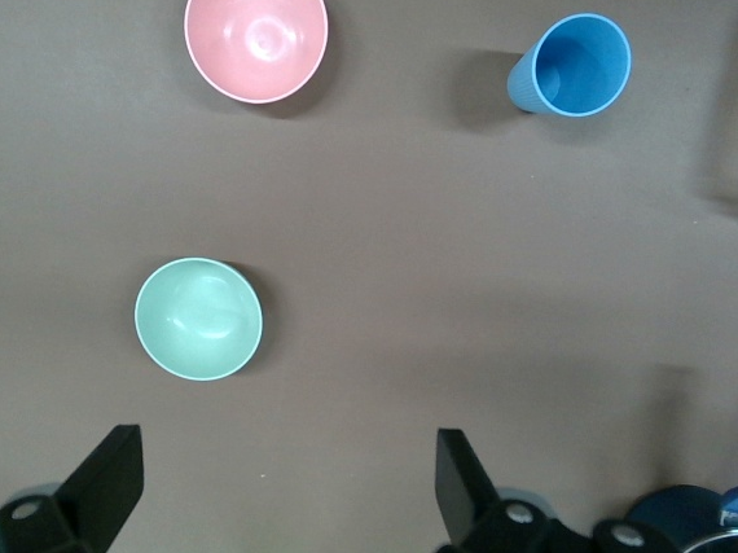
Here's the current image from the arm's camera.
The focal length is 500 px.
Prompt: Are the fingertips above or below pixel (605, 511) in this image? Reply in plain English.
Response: The fingertips appear above pixel (605, 511) in the image.

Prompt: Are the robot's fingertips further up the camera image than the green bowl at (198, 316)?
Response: No.

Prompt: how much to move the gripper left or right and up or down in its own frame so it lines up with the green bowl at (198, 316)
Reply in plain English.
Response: The gripper should go 13.3 cm to the left and 5.6 cm down.

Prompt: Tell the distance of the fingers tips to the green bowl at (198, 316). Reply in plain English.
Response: Roughly 43.4 cm.

